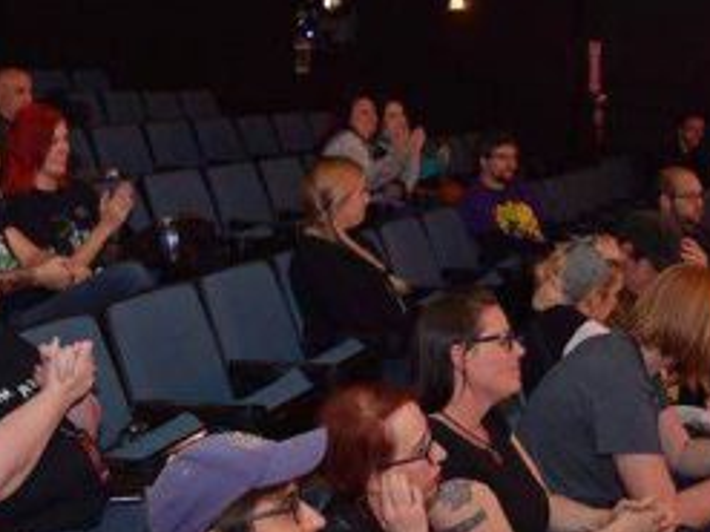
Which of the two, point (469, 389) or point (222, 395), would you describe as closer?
point (469, 389)

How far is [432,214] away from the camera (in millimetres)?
6519

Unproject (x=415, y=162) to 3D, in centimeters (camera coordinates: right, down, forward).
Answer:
(36, -63, 812)

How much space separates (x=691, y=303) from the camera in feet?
12.7

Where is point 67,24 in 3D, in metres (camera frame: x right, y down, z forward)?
(-2.26, -1.91, 10.19)

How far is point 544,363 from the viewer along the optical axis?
3940mm

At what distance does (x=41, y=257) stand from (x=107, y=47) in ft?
21.4

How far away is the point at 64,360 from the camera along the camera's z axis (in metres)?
2.56

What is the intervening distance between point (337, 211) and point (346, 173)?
143 mm

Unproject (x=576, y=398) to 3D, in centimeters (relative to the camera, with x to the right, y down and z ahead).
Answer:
(53, 32, 330)

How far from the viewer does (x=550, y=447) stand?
11.0 feet

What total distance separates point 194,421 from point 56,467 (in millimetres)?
688

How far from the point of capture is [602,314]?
398cm

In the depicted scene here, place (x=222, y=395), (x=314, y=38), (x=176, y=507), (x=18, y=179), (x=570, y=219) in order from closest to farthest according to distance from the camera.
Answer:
(x=176, y=507) < (x=222, y=395) < (x=18, y=179) < (x=570, y=219) < (x=314, y=38)

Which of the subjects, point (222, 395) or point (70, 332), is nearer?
point (70, 332)

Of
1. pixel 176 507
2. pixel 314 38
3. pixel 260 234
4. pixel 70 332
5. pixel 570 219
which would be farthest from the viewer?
pixel 314 38

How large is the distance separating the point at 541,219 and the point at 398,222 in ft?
7.22

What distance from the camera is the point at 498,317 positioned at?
119 inches

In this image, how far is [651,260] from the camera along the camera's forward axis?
4.74m

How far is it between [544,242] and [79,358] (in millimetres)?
4898

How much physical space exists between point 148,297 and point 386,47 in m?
9.15

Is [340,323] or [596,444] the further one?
[340,323]

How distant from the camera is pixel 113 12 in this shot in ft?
35.5
